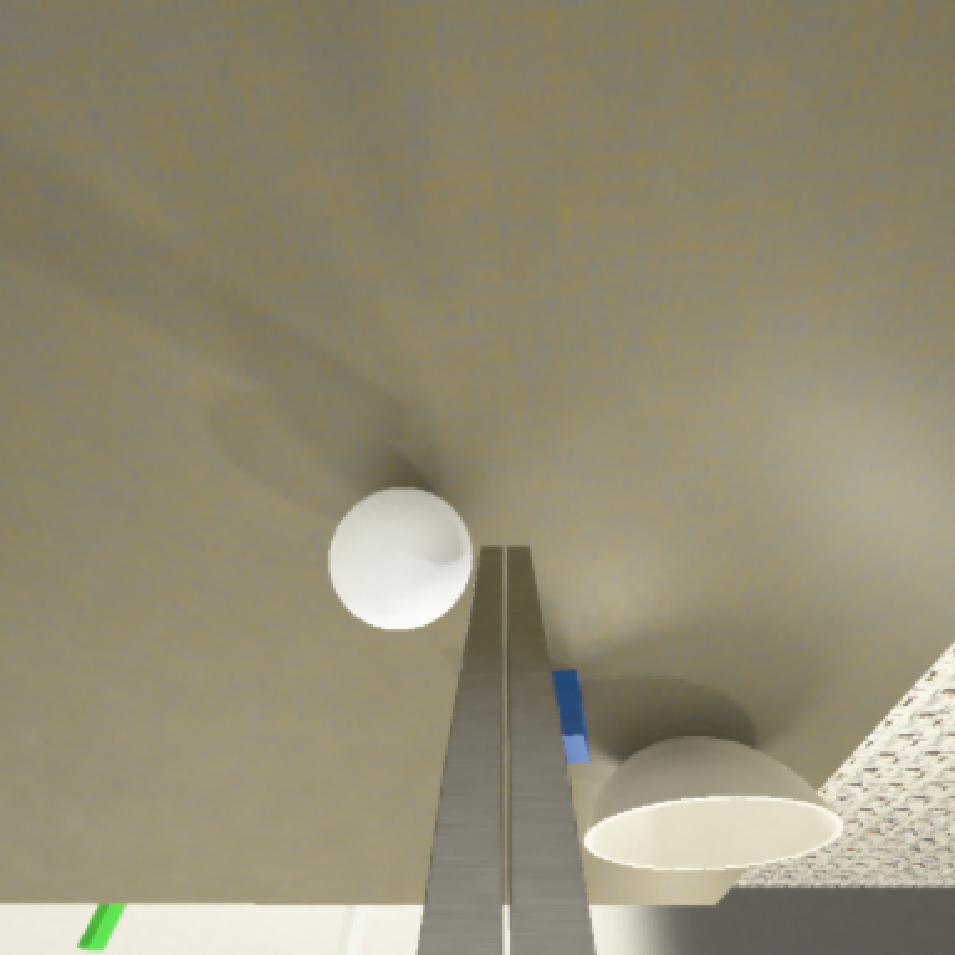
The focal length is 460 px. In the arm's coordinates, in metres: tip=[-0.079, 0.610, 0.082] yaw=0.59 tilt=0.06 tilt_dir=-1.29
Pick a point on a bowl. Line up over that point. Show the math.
Bowl: at (707, 821)
Going straight down, the gripper lands at: (506, 489)
Gap right in the picture ≈ 0.132 m
Gap up in the picture ≈ -0.267 m
Picture right, in the arm's axes = (cos(yaw), sin(yaw)) = (cos(0.59), sin(0.59)) = (0.831, 0.556)
Picture up, in the arm's axes = (-sin(yaw), cos(yaw)) = (-0.556, 0.831)
Move = gap right × picture right + gap up × picture up = 0.132 × (0.831, 0.556) + (-0.267) × (-0.556, 0.831) = (0.258, -0.148) m
Target = tip + move = (-0.079, 0.610) + (0.258, -0.148) = (0.179, 0.462) m
Distance to move = √(0.258² + (-0.148)²) = 0.297 m
Lined up before the move (within 0.02 m)? 0.297 ≥ 0.02, so no
